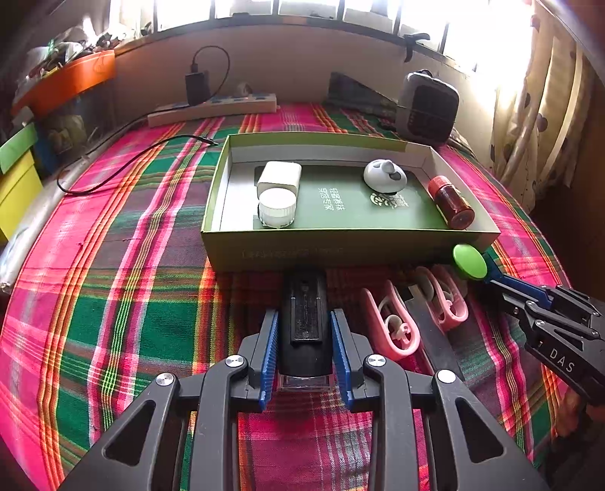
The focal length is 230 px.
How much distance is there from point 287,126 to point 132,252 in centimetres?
26.7

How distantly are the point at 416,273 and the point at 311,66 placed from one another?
491 mm

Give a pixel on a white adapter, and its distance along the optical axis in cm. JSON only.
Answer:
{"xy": [280, 178], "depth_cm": 17.9}

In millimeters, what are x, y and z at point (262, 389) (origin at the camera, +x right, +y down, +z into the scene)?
(-14, 45, 69)

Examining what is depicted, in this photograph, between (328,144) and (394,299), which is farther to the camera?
(328,144)

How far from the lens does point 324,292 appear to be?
0.12m

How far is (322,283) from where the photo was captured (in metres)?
0.13

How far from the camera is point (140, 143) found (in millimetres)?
280

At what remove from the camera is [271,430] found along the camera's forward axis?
90 millimetres

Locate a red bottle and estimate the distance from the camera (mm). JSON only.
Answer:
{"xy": [452, 202], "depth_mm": 182}

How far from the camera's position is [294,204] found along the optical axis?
0.17m

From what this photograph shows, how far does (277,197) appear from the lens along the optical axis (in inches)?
6.52

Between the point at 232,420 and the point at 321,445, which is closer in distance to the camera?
the point at 232,420

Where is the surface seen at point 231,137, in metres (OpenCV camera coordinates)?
(-0.072, -0.121, 0.207)

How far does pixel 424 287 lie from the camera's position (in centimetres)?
14.0

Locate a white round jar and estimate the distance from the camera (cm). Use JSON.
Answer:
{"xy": [277, 207], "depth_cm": 15.9}

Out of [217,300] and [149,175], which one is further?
[149,175]

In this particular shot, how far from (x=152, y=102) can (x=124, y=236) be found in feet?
1.47

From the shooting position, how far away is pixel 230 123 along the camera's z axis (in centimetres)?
31.9

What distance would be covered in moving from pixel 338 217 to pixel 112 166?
1.056 ft

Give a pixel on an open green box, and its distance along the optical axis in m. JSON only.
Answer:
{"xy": [340, 246], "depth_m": 0.137}

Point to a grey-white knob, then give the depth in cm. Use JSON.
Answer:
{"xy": [385, 177], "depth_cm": 20.6}
